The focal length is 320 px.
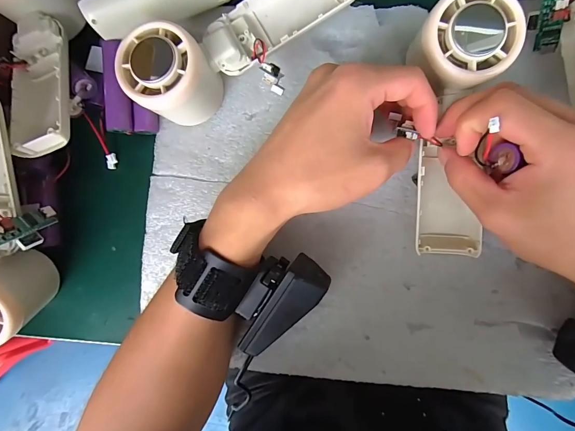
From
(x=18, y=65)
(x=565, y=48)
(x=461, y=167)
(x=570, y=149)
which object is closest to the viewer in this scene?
(x=570, y=149)

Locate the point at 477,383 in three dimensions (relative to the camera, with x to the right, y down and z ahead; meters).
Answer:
(0.128, 0.113, 0.221)

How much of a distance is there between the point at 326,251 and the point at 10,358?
1152 mm

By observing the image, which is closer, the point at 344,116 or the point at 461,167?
the point at 344,116

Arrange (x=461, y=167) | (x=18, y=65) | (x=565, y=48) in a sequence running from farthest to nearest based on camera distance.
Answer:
(x=18, y=65), (x=565, y=48), (x=461, y=167)

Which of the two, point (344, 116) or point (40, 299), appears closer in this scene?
point (344, 116)

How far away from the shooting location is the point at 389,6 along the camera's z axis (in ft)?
0.794

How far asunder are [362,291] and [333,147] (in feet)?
0.389

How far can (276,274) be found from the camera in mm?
206

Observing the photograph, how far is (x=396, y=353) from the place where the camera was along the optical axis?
23.1 cm

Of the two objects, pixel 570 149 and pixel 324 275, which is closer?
pixel 570 149

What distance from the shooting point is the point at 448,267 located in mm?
228

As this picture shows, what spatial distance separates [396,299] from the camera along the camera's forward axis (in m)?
0.232

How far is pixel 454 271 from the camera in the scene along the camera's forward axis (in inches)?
8.92

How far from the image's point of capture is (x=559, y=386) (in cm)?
21.5

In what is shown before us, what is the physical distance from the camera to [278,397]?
1.319 ft

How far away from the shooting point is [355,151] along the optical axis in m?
0.166

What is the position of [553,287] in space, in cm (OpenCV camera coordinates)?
(18.5, 5.0, 22.1)

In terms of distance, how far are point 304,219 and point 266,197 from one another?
75 mm

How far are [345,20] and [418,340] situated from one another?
0.801 feet

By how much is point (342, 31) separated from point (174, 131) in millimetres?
155

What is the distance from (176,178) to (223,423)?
1.302 ft

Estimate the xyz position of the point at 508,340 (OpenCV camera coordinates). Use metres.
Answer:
(0.150, 0.084, 0.219)
